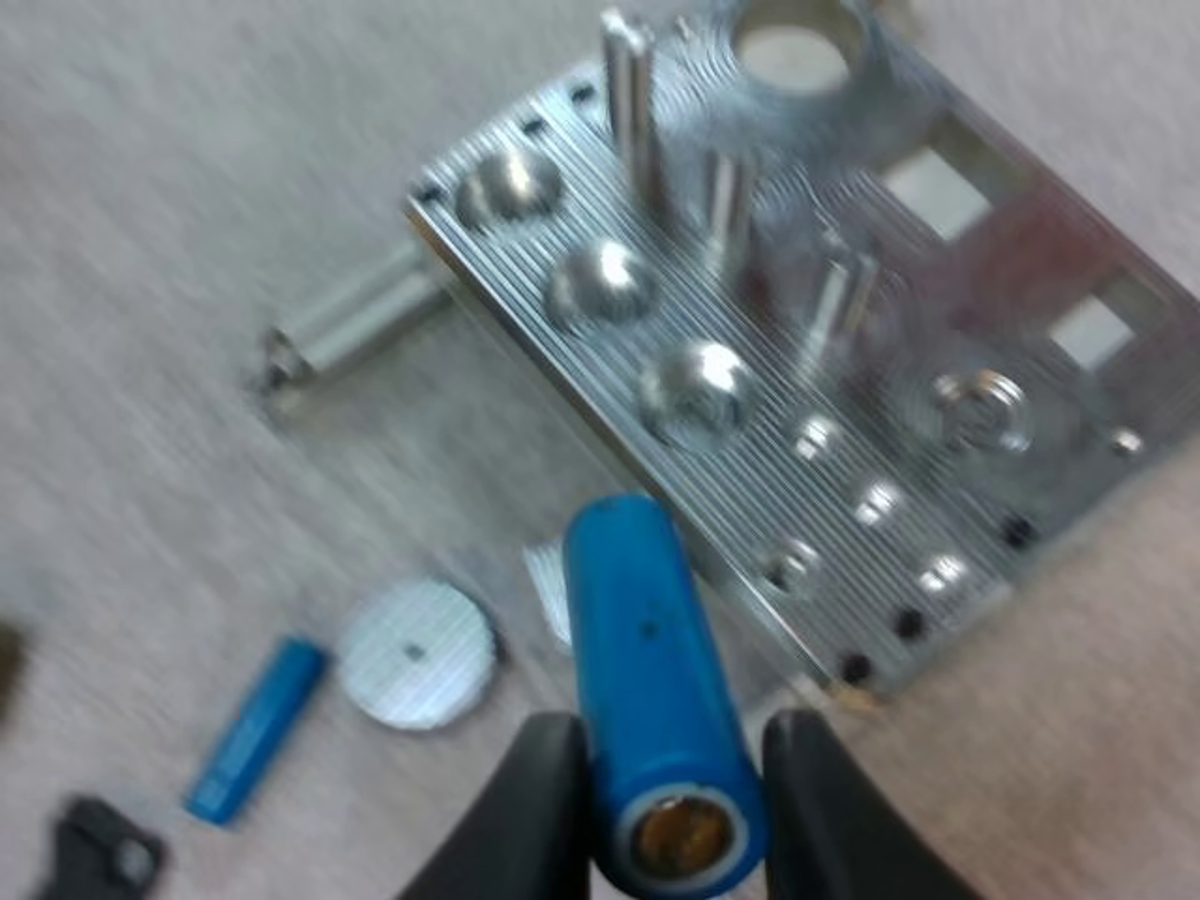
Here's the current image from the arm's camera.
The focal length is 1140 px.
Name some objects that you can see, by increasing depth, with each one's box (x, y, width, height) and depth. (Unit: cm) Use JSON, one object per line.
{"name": "round metal disc", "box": [632, 797, 101, 84], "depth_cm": 9.8}
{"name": "black plastic part", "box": [36, 797, 131, 103], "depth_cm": 37.5}
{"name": "round metal disc", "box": [338, 579, 159, 152], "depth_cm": 37.9}
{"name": "metal plate with holes", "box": [409, 0, 791, 694], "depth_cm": 38.2}
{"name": "small blue cylinder", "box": [184, 638, 142, 187], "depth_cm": 38.3}

